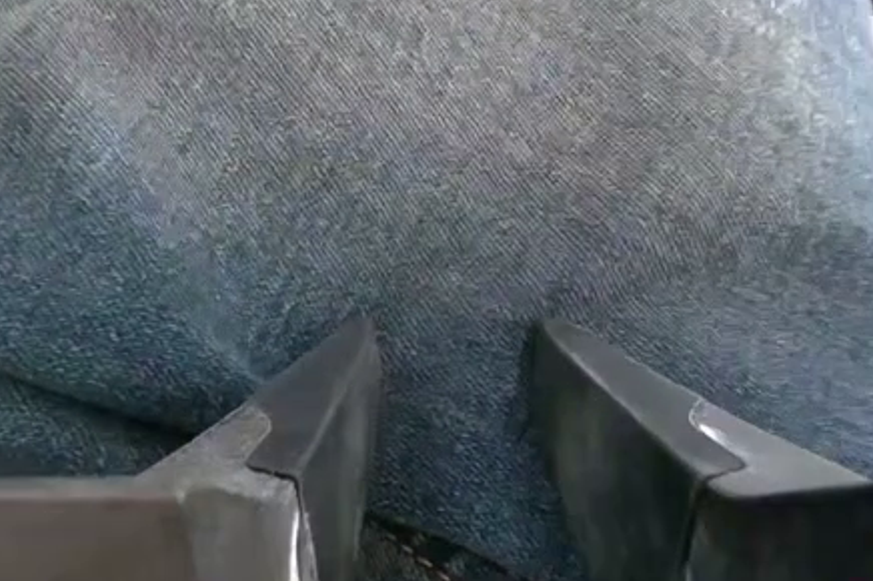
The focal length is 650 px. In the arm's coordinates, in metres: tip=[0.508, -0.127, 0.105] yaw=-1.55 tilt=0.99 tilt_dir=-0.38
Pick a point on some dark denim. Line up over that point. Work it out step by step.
Dark denim: at (445, 313)
Where the gripper would land: (450, 352)
Error right in the image ≈ -0.003 m
Error up in the image ≈ 0.005 m
Image right, in the arm's axes = (cos(yaw), sin(yaw)) = (cos(-1.55), sin(-1.55)) = (0.021, -1.000)
Image up, in the arm's axes = (-sin(yaw), cos(yaw)) = (1.000, 0.021)
Move = error right × image right + error up × image up = -0.003 × (0.021, -1.000) + 0.005 × (1.000, 0.021) = (0.005, 0.003) m
Target = tip + move = (0.508, -0.127) + (0.005, 0.003) = (0.513, -0.124) m
Distance to move = √(0.005² + 0.003²) = 0.006 m
Lined up already (within 0.02 m)? 0.006 < 0.02, so yes
